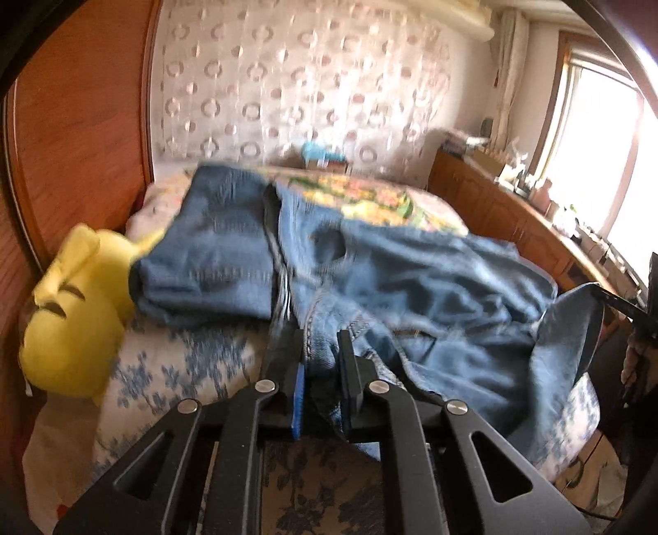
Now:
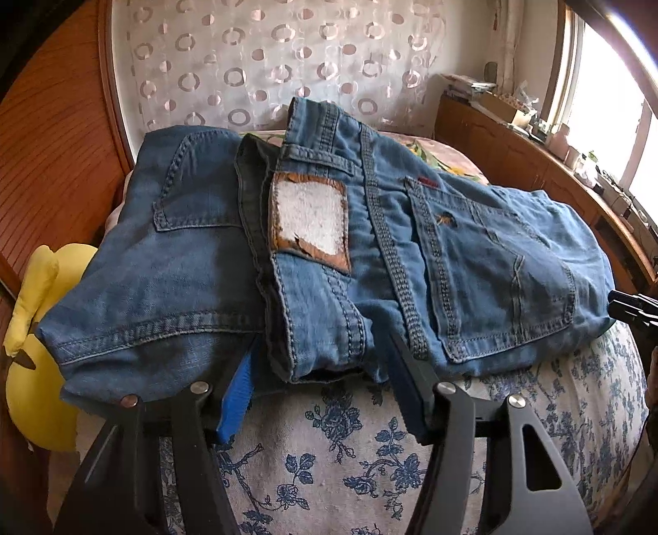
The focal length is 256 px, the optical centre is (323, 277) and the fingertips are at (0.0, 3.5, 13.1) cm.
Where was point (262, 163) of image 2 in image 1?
[278, 201]
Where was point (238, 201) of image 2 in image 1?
[265, 222]
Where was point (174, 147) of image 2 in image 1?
[221, 178]
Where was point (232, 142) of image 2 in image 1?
[261, 184]
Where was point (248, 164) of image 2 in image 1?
[269, 200]
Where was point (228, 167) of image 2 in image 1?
[257, 199]
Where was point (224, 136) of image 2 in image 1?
[255, 179]
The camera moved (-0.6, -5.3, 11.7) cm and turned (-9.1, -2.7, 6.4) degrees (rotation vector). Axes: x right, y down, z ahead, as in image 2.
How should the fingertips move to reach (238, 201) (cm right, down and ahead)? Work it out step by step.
In image 1: (265, 222)
Lens distortion: small
Corrected for the turn = (265, 222) rotated by (9.1, 2.7, -6.4) degrees = (267, 185)
Shift in x = 267 - 238 = 29 px
Pixels from centre = 267 - 323 = -56 px
Depth = (focal length * move right - pixels from centre * move ahead) / shift = (256 * (-0.6) - (-56) * 11.7) / 29 = (-153.6 - (-655.2)) / 29 = 501.6 / 29 = 17.3 cm
Right of the camera ≈ -6.1 cm
Down from the camera ≈ -5.5 cm
From the fingertips = (right, down, depth) - fingertips = (-6.1, -5.5, 17.3) - (0.0, 3.5, 13.1) = (-6.1, -9.0, 4.2) cm
Between the fingers? no
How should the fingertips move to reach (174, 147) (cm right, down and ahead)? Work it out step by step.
In image 1: (221, 178)
Lens distortion: too large to triangulate
Estimated depth ≈ 19.6 cm
Right of the camera ≈ -14.6 cm
Down from the camera ≈ -12.7 cm
From the fingertips = (right, down, depth) - fingertips = (-14.6, -12.7, 19.6) - (0.0, 3.5, 13.1) = (-14.6, -16.2, 6.5) cm
Between the fingers? no
